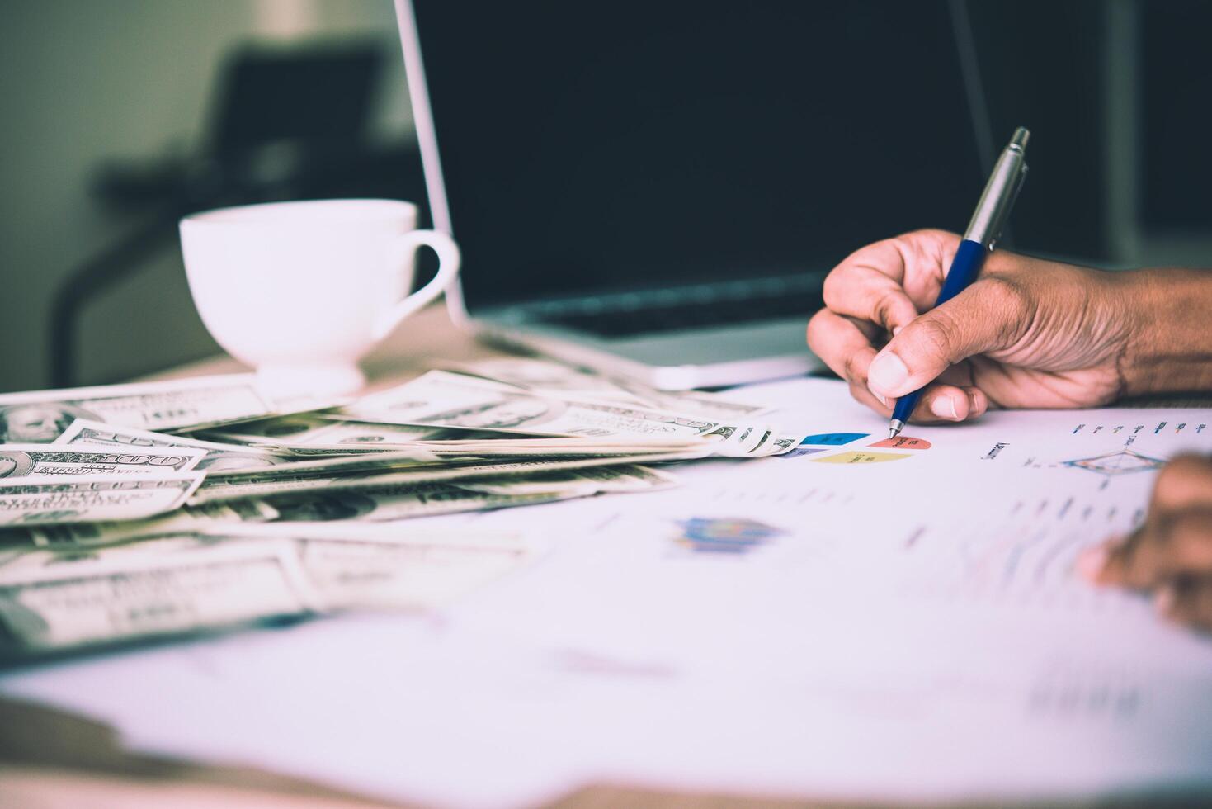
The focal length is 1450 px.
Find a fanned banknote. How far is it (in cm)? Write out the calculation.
Pixel: (168, 441)
Opposite edges: (67, 428), (292, 460)
Apparent span = √((292 - 67)² + (460 - 428)²) = 227 px
Real span ≈ 7.5 cm
Depth = focal length × real span / apparent span = 1450 × 7.5 / 227 = 47.9 cm
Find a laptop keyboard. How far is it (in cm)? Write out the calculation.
Pixel: (694, 314)
Opposite edges: (543, 319), (822, 302)
Apparent span = √((822 - 543)² + (319 - 302)²) = 280 px
Real span ≈ 12.6 cm
Depth = focal length × real span / apparent span = 1450 × 12.6 / 280 = 65.2 cm
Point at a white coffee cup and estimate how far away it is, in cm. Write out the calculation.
Pixel: (309, 284)
Opposite edges: (193, 294), (457, 269)
Apparent span = √((457 - 193)² + (294 - 269)²) = 265 px
Real span ≈ 9.9 cm
Depth = focal length × real span / apparent span = 1450 × 9.9 / 265 = 54.2 cm
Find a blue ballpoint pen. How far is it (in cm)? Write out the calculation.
Pixel: (976, 243)
Opposite edges: (891, 437), (1026, 131)
Apparent span = √((1026 - 891)² + (437 - 131)²) = 334 px
Real span ≈ 11.6 cm
Depth = focal length × real span / apparent span = 1450 × 11.6 / 334 = 50.4 cm
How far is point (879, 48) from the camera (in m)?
0.72
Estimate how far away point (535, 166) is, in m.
0.68
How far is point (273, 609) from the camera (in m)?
0.35
